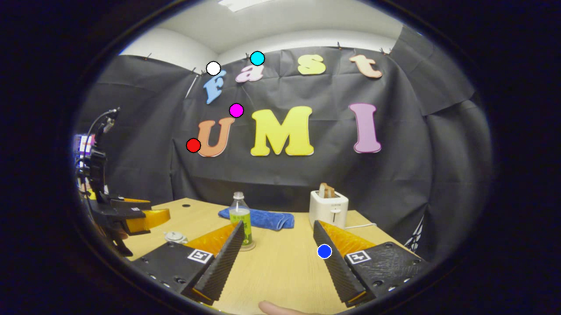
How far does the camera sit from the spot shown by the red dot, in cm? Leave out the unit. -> 95.0
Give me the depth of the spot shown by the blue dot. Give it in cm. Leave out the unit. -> 9.4
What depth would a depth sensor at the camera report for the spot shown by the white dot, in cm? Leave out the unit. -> 112.1
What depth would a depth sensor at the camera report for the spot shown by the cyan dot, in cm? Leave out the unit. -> 92.2
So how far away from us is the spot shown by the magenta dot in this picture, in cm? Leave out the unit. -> 88.0
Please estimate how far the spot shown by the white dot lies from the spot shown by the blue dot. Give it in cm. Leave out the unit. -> 183.6
